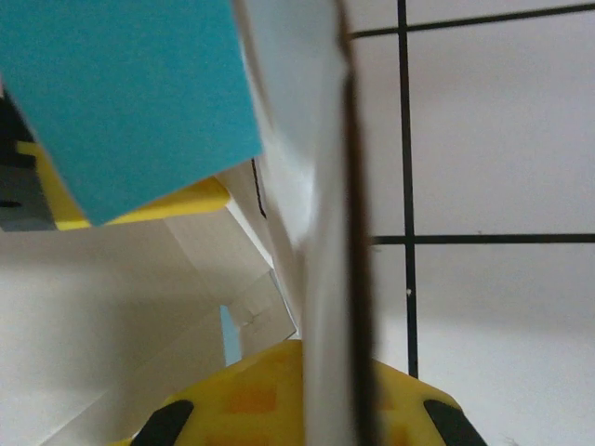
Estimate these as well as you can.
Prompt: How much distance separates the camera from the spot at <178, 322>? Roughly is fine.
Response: Roughly 18 centimetres.

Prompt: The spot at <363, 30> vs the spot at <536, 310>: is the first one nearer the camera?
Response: Nope.

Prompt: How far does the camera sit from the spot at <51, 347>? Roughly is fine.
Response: Roughly 19 centimetres.

